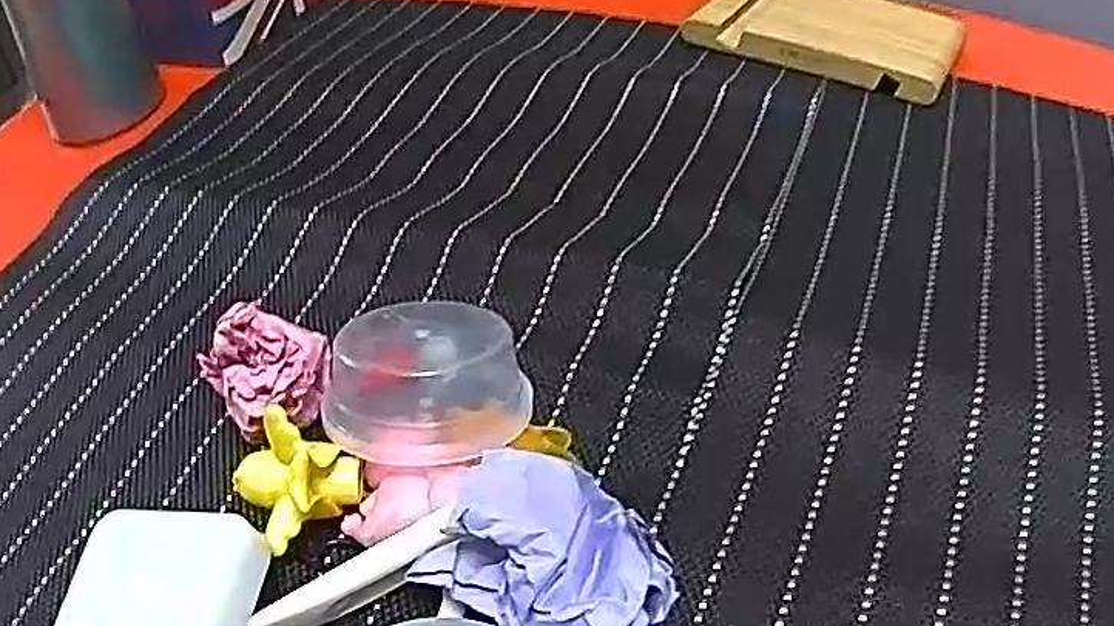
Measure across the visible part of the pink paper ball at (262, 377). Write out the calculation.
Actual span ≈ 3.3 cm
Edges: (239, 427), (289, 321)
Span in pixels = √((289 - 239)² + (427 - 321)²) = 117 px
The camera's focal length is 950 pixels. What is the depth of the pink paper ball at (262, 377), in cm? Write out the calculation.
Distance = focal length · actual span / span in pixels = 950 · 3.3 / 117 = 26.8 cm
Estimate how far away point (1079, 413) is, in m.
0.26
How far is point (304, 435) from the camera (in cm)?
27.4
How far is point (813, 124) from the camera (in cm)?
38.1
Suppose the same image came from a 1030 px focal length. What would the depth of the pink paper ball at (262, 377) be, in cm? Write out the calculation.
Distance = focal length · actual span / span in pixels = 1030 · 3.3 / 117 = 29.1 cm
